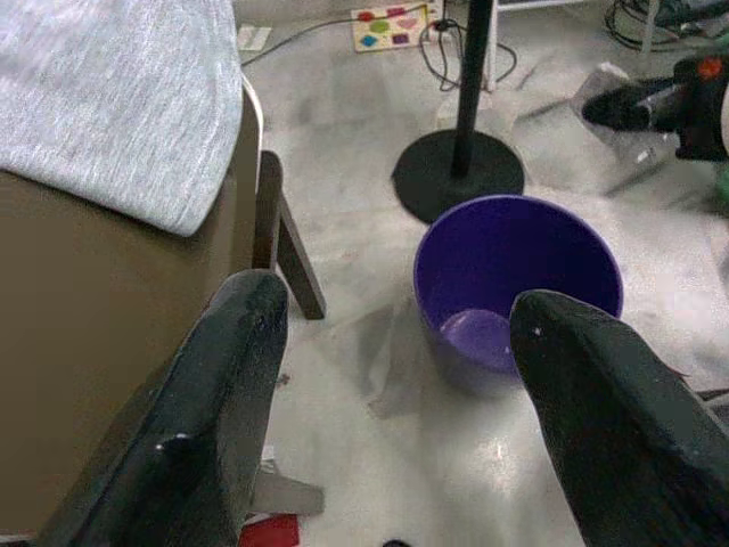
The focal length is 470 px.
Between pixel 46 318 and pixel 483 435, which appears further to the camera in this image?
pixel 483 435

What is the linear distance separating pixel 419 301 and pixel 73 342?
43.5 centimetres

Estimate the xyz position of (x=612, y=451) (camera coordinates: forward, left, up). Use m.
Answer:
(0.064, -0.034, -0.025)

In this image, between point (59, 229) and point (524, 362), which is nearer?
point (524, 362)

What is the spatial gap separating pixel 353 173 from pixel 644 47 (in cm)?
80.7

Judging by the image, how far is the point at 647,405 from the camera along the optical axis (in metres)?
0.061

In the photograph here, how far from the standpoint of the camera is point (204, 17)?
29.7cm

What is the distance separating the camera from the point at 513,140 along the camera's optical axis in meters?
1.101

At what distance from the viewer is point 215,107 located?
28.3 centimetres

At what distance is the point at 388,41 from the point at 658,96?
1.091 meters

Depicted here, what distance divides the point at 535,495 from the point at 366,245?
551mm

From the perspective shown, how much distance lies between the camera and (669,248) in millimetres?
955

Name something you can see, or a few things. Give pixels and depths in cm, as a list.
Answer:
- floor (366,455): 78.9 cm

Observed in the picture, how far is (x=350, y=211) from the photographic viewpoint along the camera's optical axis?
1.017m

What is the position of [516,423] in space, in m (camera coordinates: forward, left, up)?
(0.804, -0.257, -0.258)

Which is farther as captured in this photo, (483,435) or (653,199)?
(653,199)

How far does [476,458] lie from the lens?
778 mm

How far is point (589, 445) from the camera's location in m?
0.070
